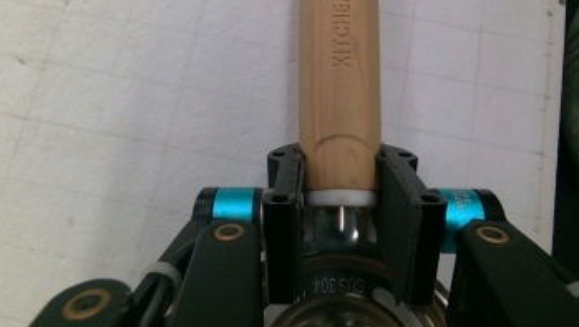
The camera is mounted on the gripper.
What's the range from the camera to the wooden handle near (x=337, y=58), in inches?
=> I'd estimate 3.3 in.
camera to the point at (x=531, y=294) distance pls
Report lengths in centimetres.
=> Its depth is about 5.3 cm.
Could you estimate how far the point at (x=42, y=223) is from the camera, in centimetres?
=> Close to 11.2 cm.
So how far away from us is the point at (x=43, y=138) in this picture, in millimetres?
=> The point at (x=43, y=138) sits about 116 mm away.
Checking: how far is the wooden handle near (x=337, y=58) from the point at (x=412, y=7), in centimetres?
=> I'd say 5.5 cm.
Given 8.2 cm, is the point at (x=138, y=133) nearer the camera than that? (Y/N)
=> N.
